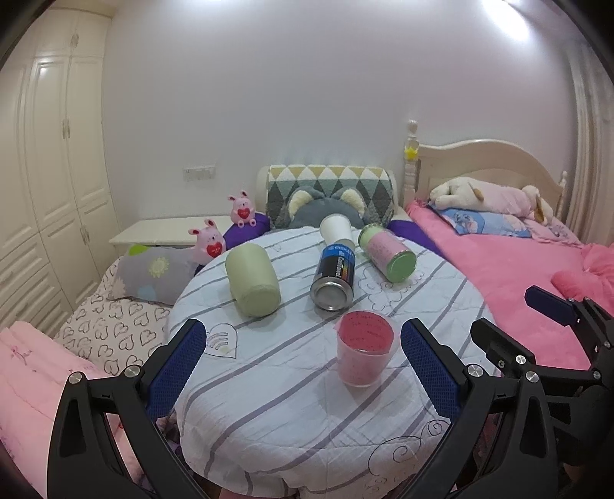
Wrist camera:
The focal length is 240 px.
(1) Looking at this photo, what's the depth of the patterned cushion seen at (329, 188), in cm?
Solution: approximately 115.0 centimetres
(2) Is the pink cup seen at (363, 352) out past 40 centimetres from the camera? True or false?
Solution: false
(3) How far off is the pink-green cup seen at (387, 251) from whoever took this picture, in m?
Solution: approximately 0.399 metres
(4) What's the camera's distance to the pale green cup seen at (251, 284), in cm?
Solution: approximately 31.8 centimetres
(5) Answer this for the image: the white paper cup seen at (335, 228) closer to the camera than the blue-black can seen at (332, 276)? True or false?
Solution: false
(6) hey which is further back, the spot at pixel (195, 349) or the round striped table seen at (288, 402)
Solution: the round striped table seen at (288, 402)
